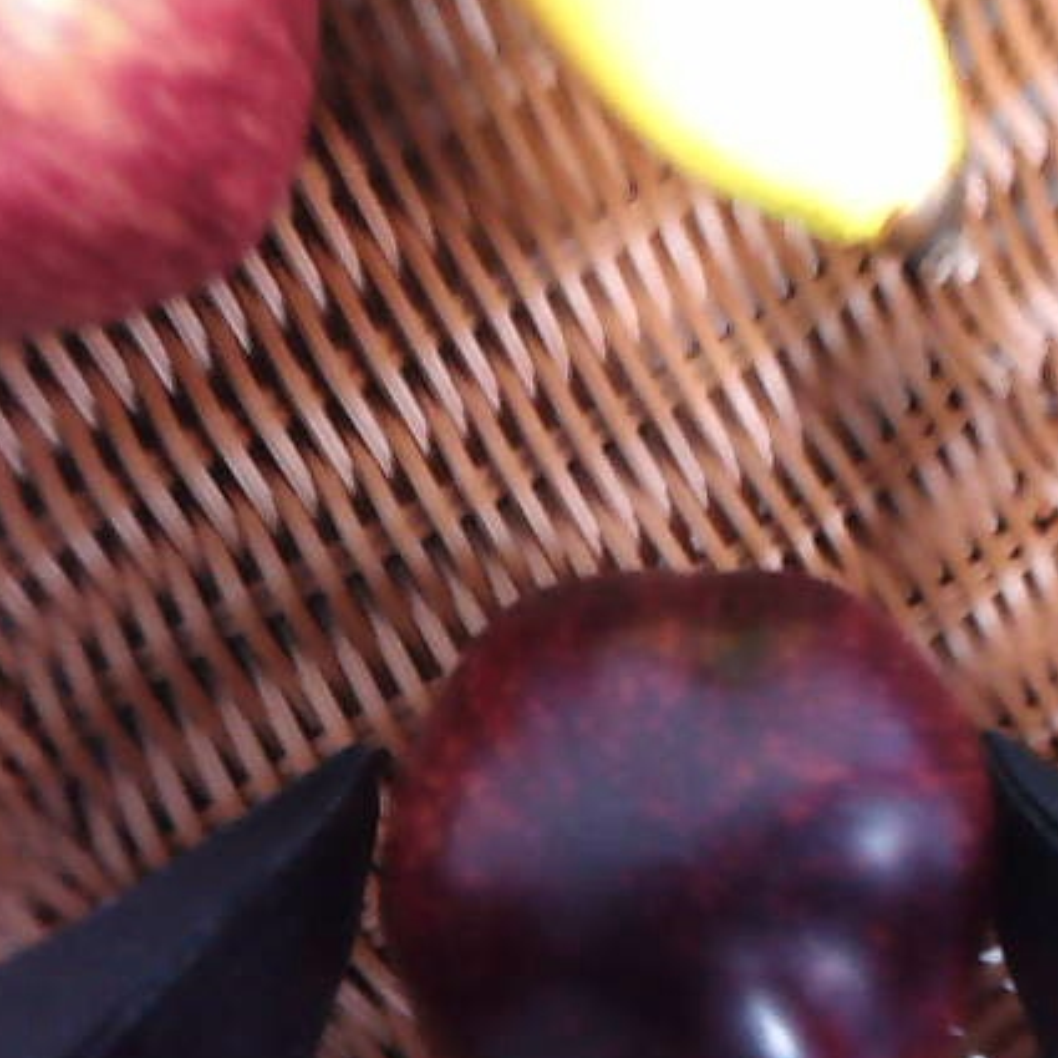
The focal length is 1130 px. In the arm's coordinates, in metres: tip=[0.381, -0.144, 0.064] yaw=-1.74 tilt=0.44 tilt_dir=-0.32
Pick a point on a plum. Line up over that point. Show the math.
Plum: at (685, 847)
Going straight down, the gripper lands at: (687, 771)
Gap right in the image ≈ -0.002 m
Gap up in the image ≈ -0.001 m
Image right, in the arm's axes = (cos(yaw), sin(yaw)) = (cos(-1.74), sin(-1.74)) = (-0.168, -0.986)
Image up, in the arm's axes = (-sin(yaw), cos(yaw)) = (0.986, -0.168)
Move = gap right · image right + gap up · image up = -0.002 · (-0.168, -0.986) + (-0.001) · (0.986, -0.168) = (-0.001, 0.002) m
Goal = tip + move = (0.381, -0.144) + (-0.001, 0.002) = (0.380, -0.142) m
Distance to move = √((-0.001)² + 0.002²) = 0.002 m
Lined up before the move (within 0.02 m)? 0.002 < 0.02, so yes
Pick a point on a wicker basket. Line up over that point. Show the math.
Wicker basket: at (613, 424)
Going straight down, the gripper lands at: (687, 771)
Gap right in the image ≈ -0.007 m
Gap up in the image ≈ 0.041 m
Image right, in the arm's axes = (cos(yaw), sin(yaw)) = (cos(-1.74), sin(-1.74)) = (-0.168, -0.986)
Image up, in the arm's axes = (-sin(yaw), cos(yaw)) = (0.986, -0.168)
Move = gap right · image right + gap up · image up = -0.007 · (-0.168, -0.986) + 0.041 · (0.986, -0.168) = (0.042, 0.000) m
Goal = tip + move = (0.381, -0.144) + (0.042, 0.000) = (0.423, -0.144) m
Distance to move = √(0.042² + 0.000²) = 0.042 m
Lined up before the move (within 0.02 m)? 0.042 ≥ 0.02, so no
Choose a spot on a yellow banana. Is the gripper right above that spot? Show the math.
Yellow banana: at (735, 38)
Going straight down, the gripper lands at: (687, 771)
Gap right in the image ≈ 0.005 m
Gap up in the image ≈ 0.074 m
Image right, in the arm's axes = (cos(yaw), sin(yaw)) = (cos(-1.74), sin(-1.74)) = (-0.168, -0.986)
Image up, in the arm's axes = (-sin(yaw), cos(yaw)) = (0.986, -0.168)
Move = gap right · image right + gap up · image up = 0.005 · (-0.168, -0.986) + 0.074 · (0.986, -0.168) = (0.072, -0.017) m
Goal = tip + move = (0.381, -0.144) + (0.072, -0.017) = (0.453, -0.161) m
Distance to move = √(0.072² + (-0.017)²) = 0.074 m
Lined up (within 0.02 m)? 0.074 ≥ 0.02, so no
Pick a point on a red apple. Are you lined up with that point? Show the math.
Red apple: at (65, 103)
Going straight down, the gripper lands at: (687, 771)
Gap right in the image ≈ -0.050 m
Gap up in the image ≈ 0.057 m
Image right, in the arm's axes = (cos(yaw), sin(yaw)) = (cos(-1.74), sin(-1.74)) = (-0.168, -0.986)
Image up, in the arm's axes = (-sin(yaw), cos(yaw)) = (0.986, -0.168)
Move = gap right · image right + gap up · image up = -0.050 · (-0.168, -0.986) + 0.057 · (0.986, -0.168) = (0.065, 0.040) m
Goal = tip + move = (0.381, -0.144) + (0.065, 0.040) = (0.446, -0.104) m
Distance to move = √(0.065² + 0.040²) = 0.076 m
Lined up (within 0.02 m)? 0.076 ≥ 0.02, so no
